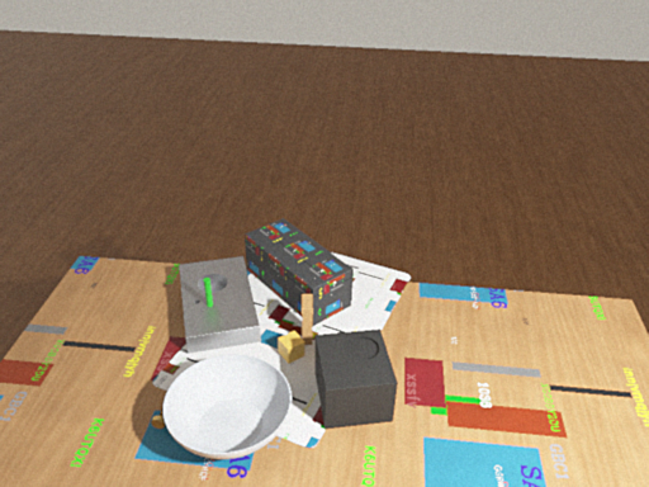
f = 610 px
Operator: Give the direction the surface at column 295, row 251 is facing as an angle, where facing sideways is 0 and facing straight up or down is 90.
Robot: 90°
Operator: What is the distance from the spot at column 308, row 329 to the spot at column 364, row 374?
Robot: 16 cm
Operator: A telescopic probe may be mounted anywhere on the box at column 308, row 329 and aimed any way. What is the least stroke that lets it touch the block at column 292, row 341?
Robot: 1 cm
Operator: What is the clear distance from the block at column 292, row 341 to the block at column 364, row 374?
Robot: 4 cm
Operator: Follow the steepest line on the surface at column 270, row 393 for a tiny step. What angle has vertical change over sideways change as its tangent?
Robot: 45°
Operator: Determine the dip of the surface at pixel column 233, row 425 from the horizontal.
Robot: 0°
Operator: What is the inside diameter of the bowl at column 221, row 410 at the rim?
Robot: 16 cm
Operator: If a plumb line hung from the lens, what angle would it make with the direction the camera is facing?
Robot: 55°
